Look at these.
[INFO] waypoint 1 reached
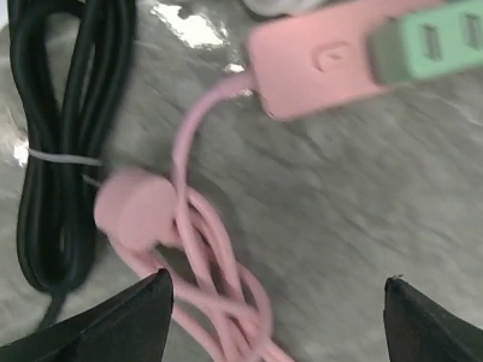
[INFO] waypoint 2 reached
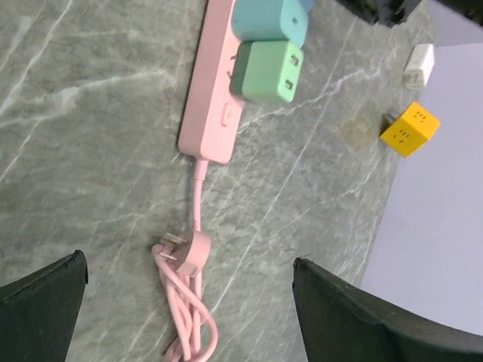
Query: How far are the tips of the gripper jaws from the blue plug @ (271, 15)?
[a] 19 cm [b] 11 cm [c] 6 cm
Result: [a]
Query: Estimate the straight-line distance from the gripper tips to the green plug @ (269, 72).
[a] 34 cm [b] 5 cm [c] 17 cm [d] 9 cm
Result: [c]
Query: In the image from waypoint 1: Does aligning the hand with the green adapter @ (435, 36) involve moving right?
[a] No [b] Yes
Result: [b]
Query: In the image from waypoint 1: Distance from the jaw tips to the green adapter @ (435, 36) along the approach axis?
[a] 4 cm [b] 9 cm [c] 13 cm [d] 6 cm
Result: [b]
